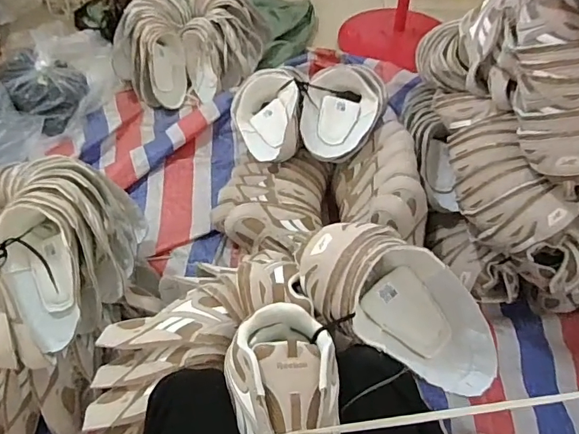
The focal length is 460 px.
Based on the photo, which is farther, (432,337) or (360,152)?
(360,152)

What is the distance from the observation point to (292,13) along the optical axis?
164.9 centimetres

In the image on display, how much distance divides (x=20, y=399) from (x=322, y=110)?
84.0cm

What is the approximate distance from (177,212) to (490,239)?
70.3 centimetres

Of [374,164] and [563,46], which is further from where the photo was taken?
[374,164]

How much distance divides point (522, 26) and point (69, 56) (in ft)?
4.29

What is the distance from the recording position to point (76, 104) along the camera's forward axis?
1.27m

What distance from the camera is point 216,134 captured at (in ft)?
4.25

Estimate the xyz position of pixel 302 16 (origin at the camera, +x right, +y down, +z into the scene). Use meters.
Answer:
(0.041, -0.684, 1.658)

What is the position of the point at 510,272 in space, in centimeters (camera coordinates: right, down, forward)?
(43.0, 11.2, 89.4)

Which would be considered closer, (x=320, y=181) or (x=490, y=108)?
(x=490, y=108)

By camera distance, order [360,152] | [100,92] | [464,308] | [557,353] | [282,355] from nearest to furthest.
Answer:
1. [282,355]
2. [464,308]
3. [557,353]
4. [360,152]
5. [100,92]

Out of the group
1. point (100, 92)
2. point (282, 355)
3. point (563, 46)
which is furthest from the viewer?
point (100, 92)

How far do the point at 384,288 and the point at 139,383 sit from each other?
0.37 m

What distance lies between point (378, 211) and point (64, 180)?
574 millimetres

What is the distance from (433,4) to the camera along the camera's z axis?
83.32 inches

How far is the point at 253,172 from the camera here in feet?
3.57

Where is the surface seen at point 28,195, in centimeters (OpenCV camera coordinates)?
(-43.6, -3.4, 75.6)

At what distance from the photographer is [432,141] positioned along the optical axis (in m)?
1.06

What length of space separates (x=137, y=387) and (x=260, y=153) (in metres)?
0.58

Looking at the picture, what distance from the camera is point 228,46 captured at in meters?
1.37

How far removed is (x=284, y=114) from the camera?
3.512 ft

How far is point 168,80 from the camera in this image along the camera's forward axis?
54.26 inches
